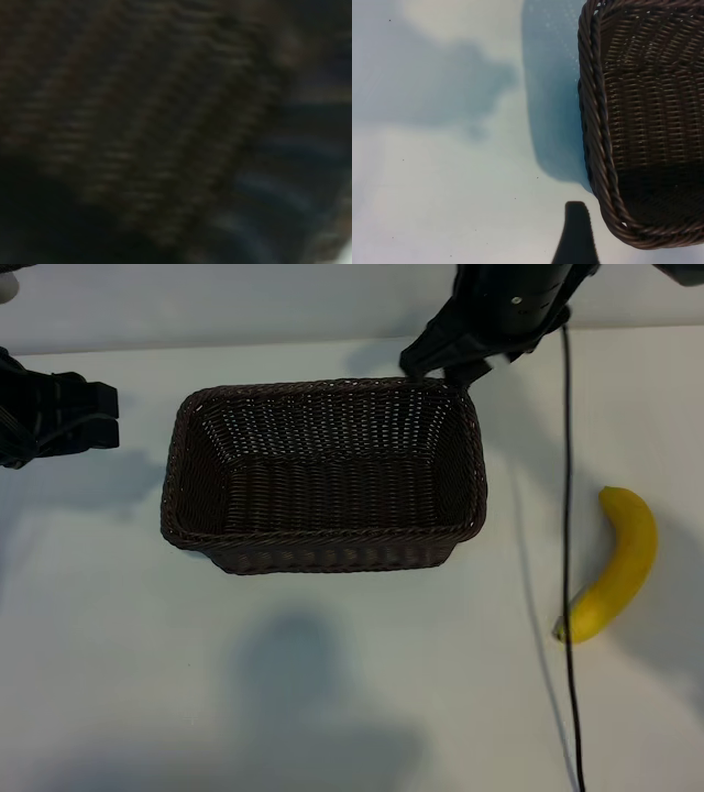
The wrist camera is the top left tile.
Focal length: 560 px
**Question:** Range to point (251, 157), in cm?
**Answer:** 29.6 cm.

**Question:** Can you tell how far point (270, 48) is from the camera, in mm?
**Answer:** 293 mm.

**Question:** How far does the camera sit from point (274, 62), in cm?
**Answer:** 29.4 cm.

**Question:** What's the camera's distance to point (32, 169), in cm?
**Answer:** 29.8 cm.

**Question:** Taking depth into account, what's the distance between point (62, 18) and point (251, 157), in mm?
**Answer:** 121 mm.

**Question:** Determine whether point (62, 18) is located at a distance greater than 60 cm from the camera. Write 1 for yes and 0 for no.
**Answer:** 0

